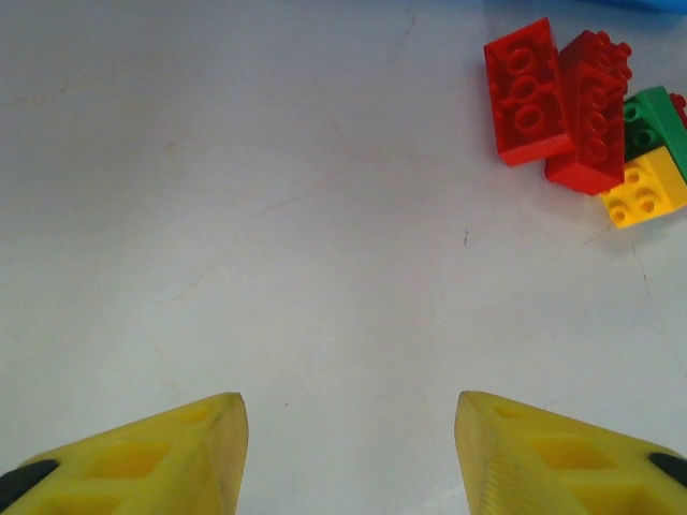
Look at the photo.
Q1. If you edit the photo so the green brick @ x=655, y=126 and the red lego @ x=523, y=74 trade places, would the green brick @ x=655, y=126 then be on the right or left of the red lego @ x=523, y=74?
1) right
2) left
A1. 2

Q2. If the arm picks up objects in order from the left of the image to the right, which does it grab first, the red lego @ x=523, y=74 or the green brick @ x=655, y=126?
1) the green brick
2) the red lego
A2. 2

